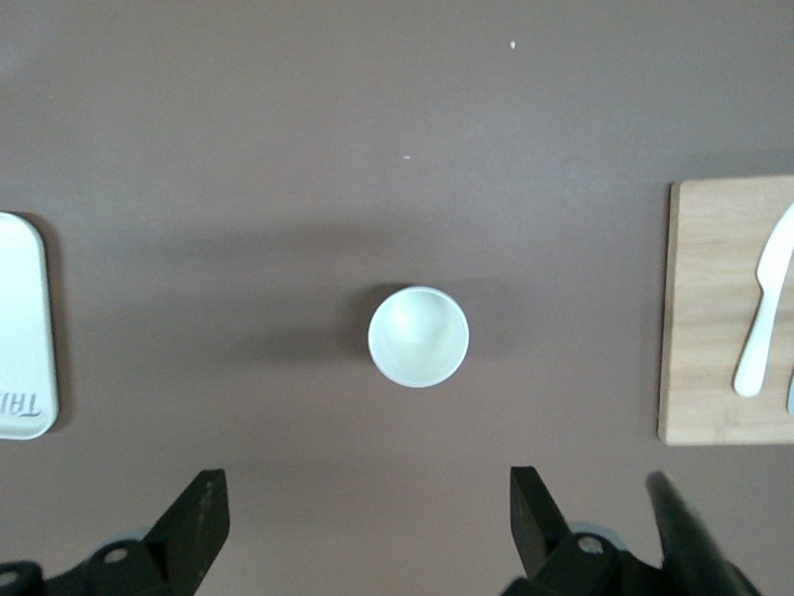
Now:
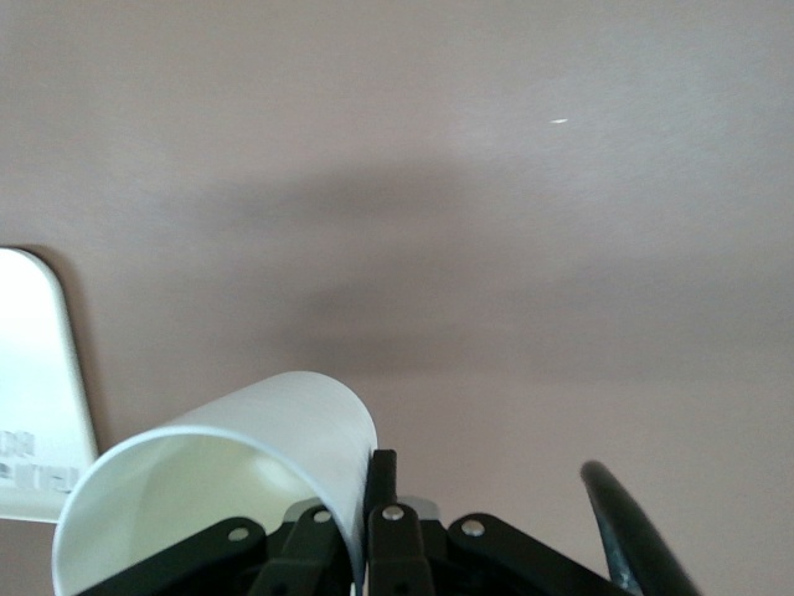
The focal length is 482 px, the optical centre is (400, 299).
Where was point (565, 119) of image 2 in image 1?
[413, 157]
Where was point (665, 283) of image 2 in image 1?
[473, 263]
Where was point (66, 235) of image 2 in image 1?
[58, 208]
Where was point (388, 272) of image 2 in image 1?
[298, 247]
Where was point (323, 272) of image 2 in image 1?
[253, 245]
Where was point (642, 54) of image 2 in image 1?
[457, 122]
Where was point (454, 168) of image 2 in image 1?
[344, 181]
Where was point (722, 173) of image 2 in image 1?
[504, 196]
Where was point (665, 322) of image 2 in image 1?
[474, 288]
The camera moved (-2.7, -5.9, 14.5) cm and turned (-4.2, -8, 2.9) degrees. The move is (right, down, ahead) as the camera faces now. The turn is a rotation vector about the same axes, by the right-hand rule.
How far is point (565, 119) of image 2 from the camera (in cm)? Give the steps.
In image 1: (413, 157)
Lens distortion: small
Corrected for the turn = (413, 157) rotated by (4.2, 8, -2.9) degrees = (474, 113)
Shift in x = 474 - 565 = -91 px
Pixels from centre = 474 - 400 = 74 px
Depth = (focal length × move right - pixels from centre × move ahead) / shift = (482 × (-2.7) - 74 × 14.5) / (-91) = (-1301.4 - 1073) / (-91) = -2374.4 / (-91) = 26.1 cm
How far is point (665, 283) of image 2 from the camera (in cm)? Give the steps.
In image 1: (473, 263)
Lens distortion: small
Corrected for the turn = (473, 263) rotated by (4.2, 8, -2.9) degrees = (542, 220)
Shift in x = 542 - 665 = -123 px
Pixels from centre = 542 - 400 = 142 px
Depth = (focal length × move right - pixels from centre × move ahead) / shift = (482 × (-2.7) - 142 × 14.5) / (-123) = (-1301.4 - 2059) / (-123) = -3360.4 / (-123) = 27.3 cm
